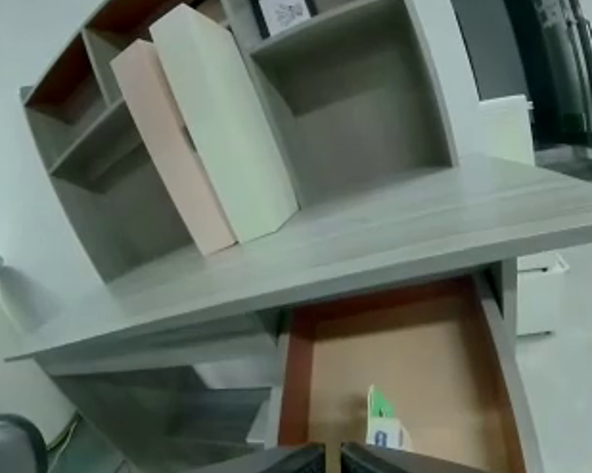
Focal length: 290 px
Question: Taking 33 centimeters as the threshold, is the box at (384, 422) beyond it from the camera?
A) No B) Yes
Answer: A

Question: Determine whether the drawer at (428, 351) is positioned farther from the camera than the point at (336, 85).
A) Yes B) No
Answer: B

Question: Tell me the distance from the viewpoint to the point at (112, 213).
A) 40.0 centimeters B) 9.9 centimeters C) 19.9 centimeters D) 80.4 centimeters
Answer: D

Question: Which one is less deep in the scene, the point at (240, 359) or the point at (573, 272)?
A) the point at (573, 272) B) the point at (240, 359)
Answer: B

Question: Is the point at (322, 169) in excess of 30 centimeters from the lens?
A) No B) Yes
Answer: B

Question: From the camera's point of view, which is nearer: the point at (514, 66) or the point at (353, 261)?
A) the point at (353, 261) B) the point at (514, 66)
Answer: A

